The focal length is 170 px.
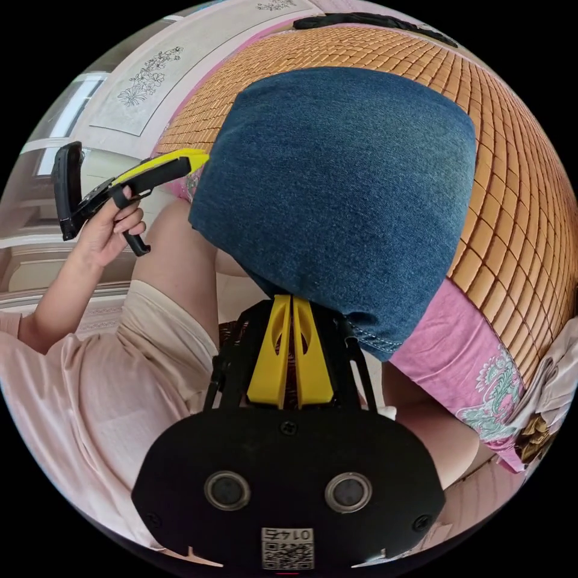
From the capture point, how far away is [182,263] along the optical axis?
0.699 ft

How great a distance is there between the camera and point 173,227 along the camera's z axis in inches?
8.54

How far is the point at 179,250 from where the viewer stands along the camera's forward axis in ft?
0.70

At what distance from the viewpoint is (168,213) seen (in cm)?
22.5

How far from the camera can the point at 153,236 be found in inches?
8.25

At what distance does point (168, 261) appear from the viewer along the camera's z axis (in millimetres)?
202

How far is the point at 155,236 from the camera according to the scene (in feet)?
0.69

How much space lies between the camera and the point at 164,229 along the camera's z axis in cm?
21.3
